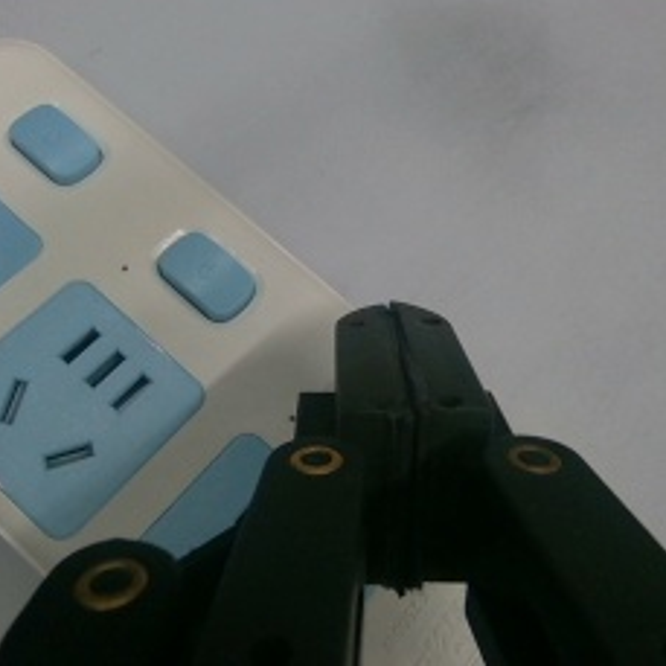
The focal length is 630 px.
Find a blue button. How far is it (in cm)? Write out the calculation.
Pixel: (207, 274)
Edges: (171, 245), (243, 307)
Apparent size = sqrt((243 - 171)^2 + (307 - 245)^2) = 95 px
Physical size ≈ 1.9 cm
Depth = focal length * physical size / apparent size = 630 * 1.9 / 95 = 12.6 cm
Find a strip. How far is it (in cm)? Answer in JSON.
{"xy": [24, 309], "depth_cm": 11.3}
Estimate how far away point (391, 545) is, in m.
0.08
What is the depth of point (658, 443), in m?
0.15
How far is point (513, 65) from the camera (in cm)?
19.2
